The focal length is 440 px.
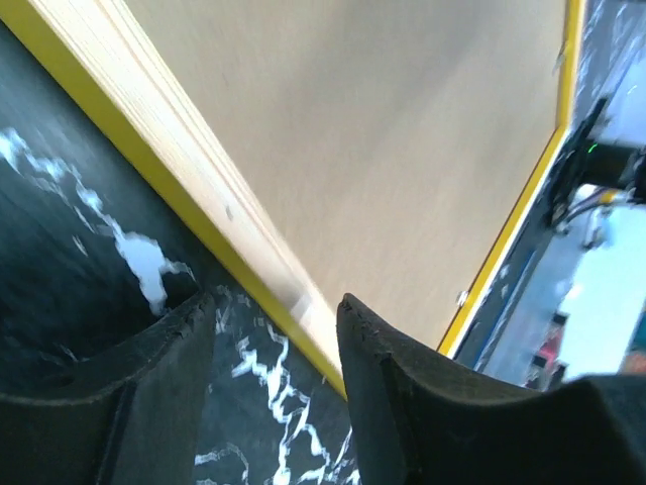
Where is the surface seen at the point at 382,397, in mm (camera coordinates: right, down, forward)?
(11, 29, 84)

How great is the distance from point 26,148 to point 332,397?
0.21 m

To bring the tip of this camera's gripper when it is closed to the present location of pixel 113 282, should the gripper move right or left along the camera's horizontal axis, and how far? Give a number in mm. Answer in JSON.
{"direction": "left", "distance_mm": 41}

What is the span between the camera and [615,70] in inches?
24.43

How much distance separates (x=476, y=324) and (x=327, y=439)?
257 mm

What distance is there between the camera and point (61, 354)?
110 mm

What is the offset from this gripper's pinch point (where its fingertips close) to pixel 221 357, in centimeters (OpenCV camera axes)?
(-2.1, 2.4, 1.4)

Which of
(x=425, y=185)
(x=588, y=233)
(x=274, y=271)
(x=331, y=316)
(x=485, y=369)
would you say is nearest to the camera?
(x=274, y=271)

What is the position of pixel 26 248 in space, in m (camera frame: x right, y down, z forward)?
(-0.069, 0.001, 0.095)

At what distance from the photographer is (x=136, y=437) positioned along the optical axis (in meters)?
0.07

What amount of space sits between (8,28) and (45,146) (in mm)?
24

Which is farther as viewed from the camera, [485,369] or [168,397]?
[485,369]

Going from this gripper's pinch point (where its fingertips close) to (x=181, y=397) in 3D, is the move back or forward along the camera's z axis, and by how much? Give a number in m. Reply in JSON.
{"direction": "back", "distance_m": 0.048}

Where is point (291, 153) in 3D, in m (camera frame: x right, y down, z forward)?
(-0.011, -0.030, 0.148)

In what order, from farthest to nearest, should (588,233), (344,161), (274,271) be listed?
(588,233)
(344,161)
(274,271)

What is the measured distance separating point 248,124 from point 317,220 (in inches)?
2.14

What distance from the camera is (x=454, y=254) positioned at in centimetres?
31.3

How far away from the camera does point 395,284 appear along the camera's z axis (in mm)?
247

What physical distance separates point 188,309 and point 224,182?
3.7 centimetres

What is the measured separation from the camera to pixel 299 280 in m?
0.17

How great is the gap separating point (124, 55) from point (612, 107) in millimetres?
793

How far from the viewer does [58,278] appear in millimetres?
103

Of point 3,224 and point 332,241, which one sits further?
point 332,241

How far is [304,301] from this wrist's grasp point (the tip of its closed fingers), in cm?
2.9

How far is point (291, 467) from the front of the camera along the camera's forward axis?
0.777 feet

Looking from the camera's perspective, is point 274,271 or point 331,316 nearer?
point 274,271

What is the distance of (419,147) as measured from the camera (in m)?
0.22
